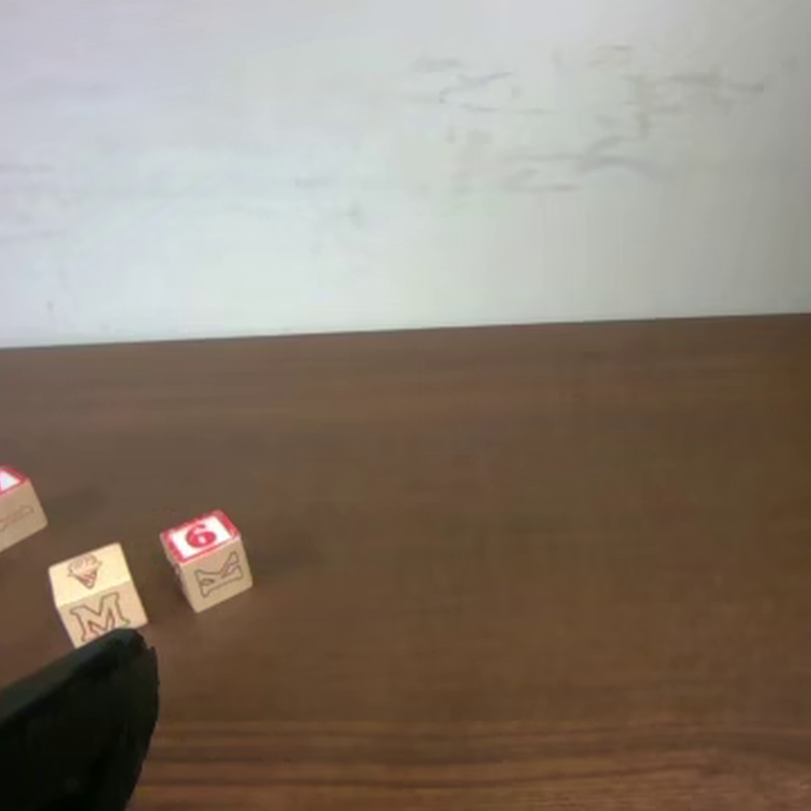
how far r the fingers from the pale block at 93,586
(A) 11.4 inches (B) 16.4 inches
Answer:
(A)
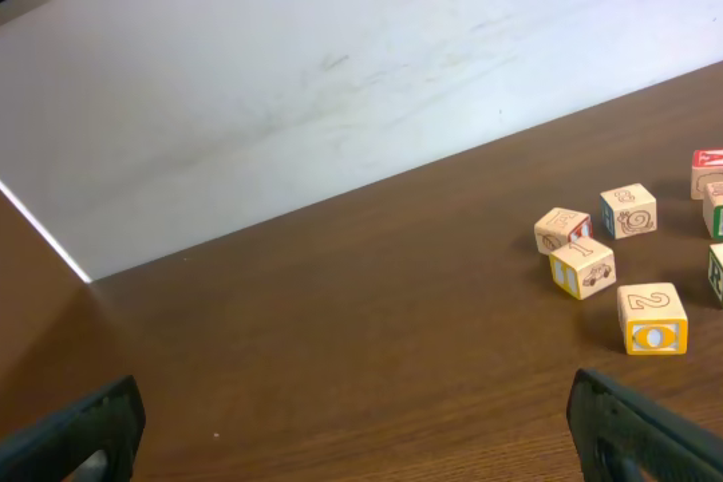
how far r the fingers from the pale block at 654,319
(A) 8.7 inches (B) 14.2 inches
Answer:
(A)
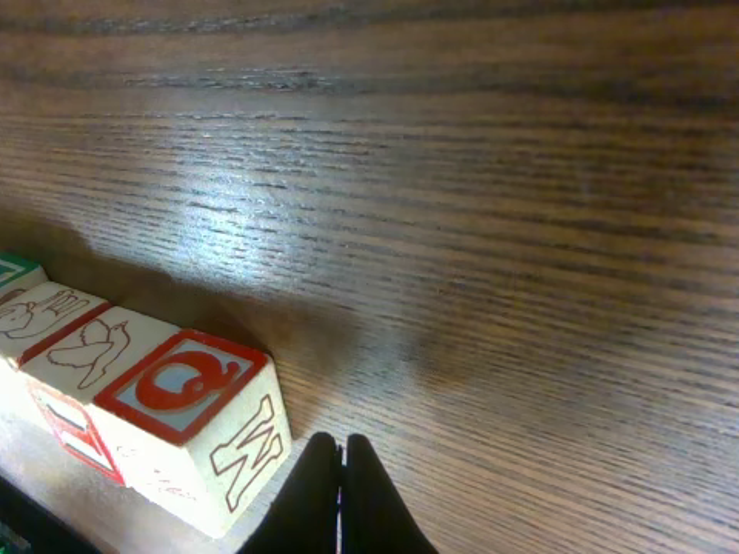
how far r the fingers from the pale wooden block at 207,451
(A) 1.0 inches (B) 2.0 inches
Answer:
(A)
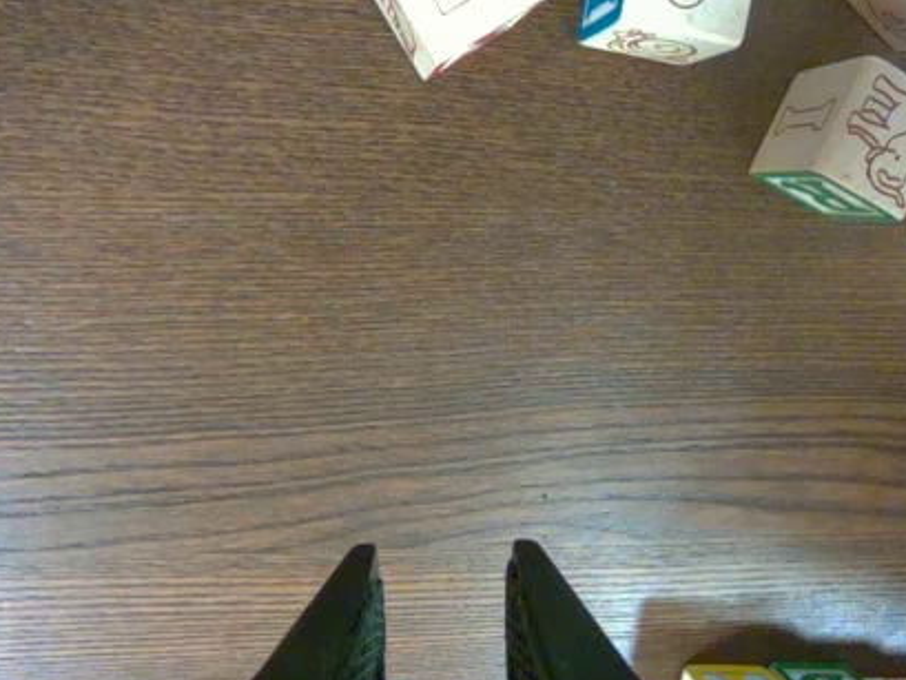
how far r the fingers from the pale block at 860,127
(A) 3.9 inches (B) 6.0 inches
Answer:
(B)
